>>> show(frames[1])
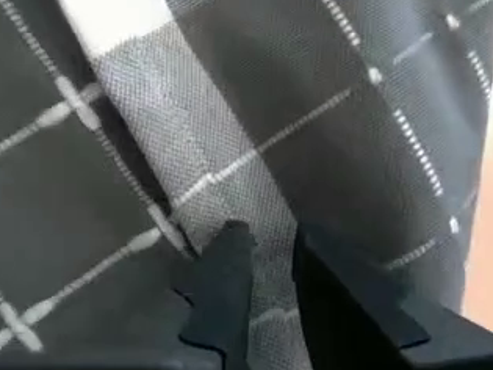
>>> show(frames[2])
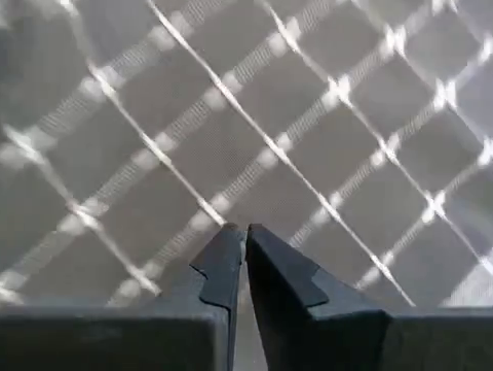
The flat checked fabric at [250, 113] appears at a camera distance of 5in.
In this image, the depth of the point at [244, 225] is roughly 5in.
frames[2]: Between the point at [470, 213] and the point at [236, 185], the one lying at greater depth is the point at [470, 213].
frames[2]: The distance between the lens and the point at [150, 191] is 5in.
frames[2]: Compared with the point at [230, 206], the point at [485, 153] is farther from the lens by 1in.
